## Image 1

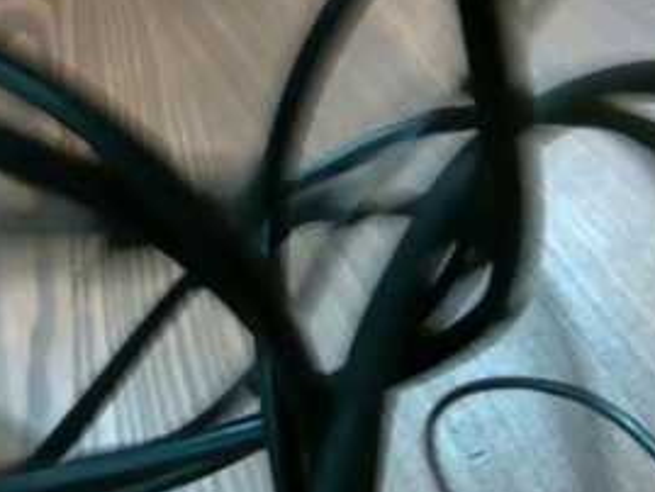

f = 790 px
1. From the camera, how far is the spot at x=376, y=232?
379 mm
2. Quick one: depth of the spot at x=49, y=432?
380 mm
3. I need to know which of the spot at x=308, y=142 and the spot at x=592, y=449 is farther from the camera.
the spot at x=308, y=142
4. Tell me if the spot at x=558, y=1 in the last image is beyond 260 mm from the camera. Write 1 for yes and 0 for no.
1
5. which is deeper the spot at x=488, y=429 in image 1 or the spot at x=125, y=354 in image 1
the spot at x=125, y=354 in image 1
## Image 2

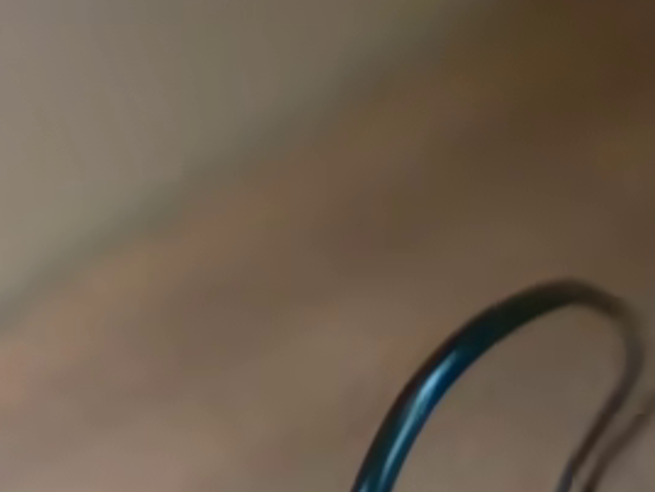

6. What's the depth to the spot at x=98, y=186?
531 mm
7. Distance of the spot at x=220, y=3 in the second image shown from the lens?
492 mm
